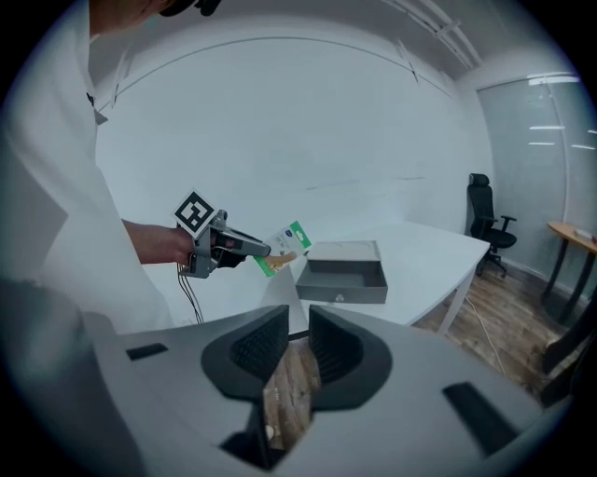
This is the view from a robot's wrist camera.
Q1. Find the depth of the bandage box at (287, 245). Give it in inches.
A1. Approximately 11.6 inches.

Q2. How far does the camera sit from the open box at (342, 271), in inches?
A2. Approximately 16.9 inches.

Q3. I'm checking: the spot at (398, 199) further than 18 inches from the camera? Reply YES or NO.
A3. YES.

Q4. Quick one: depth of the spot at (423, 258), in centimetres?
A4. Approximately 40.3 centimetres.

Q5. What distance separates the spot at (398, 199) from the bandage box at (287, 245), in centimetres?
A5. Approximately 88.0 centimetres.

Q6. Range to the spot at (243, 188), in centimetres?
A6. Approximately 62.7 centimetres.

